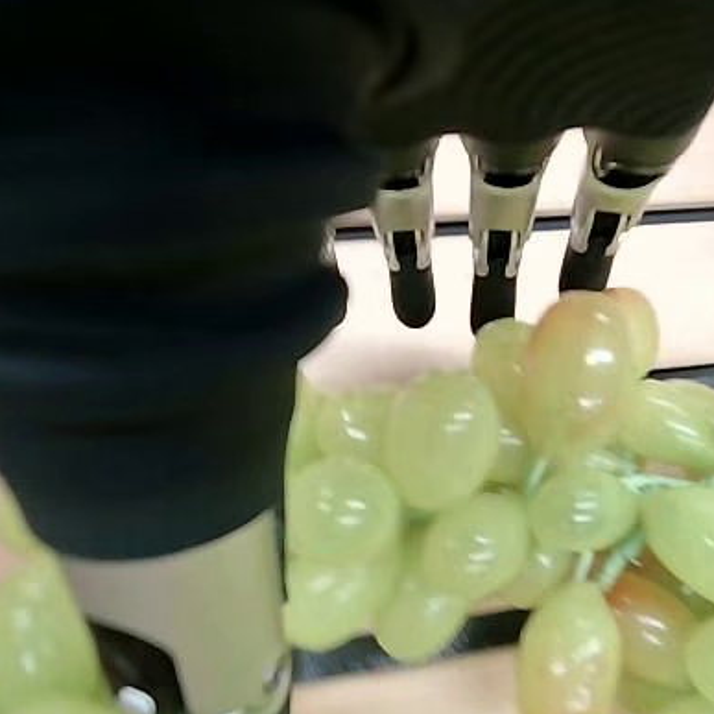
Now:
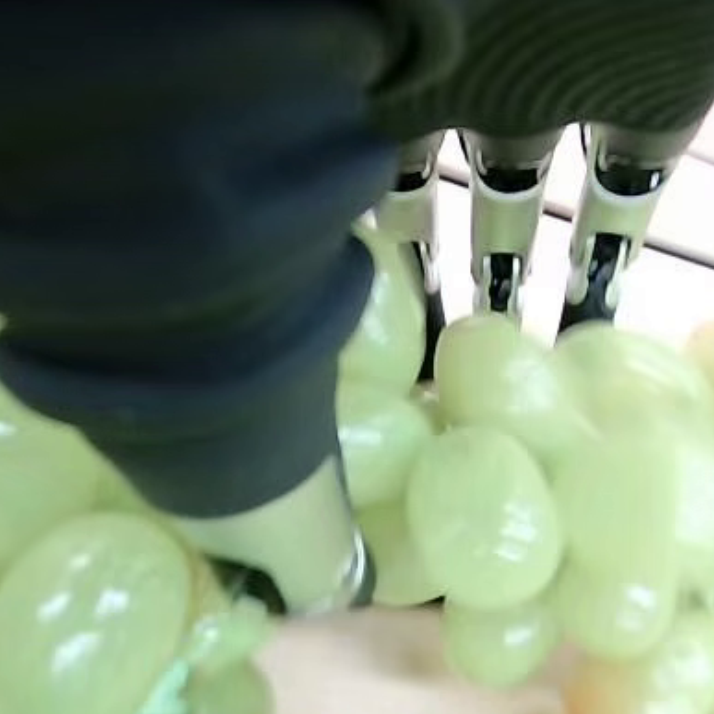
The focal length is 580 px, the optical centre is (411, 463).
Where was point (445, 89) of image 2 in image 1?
on the gripper
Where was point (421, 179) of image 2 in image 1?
on the gripper
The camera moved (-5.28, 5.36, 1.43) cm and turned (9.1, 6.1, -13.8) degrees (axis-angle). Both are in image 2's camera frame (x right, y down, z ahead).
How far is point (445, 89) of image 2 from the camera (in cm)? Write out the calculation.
Same point in image 1: it moves with the camera, so can't triangulate
Depth by eye ≈ 6.2 cm
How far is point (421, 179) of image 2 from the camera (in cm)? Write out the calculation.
Same point in image 1: it moves with the camera, so can't triangulate
Depth by eye ≈ 12.6 cm
